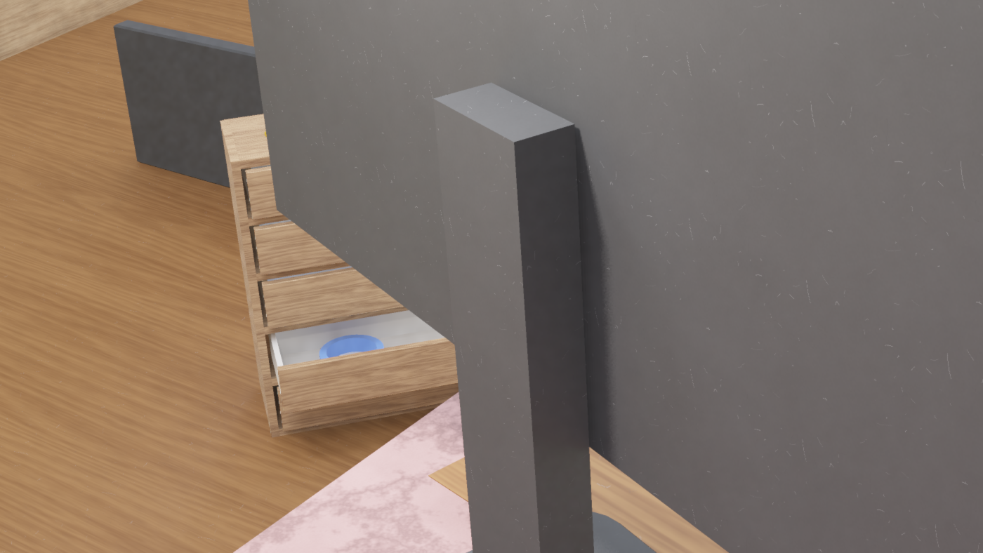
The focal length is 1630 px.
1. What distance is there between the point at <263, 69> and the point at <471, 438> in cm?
Approximately 24.8 centimetres
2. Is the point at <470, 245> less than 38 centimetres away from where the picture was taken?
No
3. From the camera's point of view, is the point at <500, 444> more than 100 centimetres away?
No
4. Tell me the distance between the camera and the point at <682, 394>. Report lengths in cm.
Approximately 56.0 centimetres
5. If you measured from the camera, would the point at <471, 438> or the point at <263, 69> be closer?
The point at <471, 438>
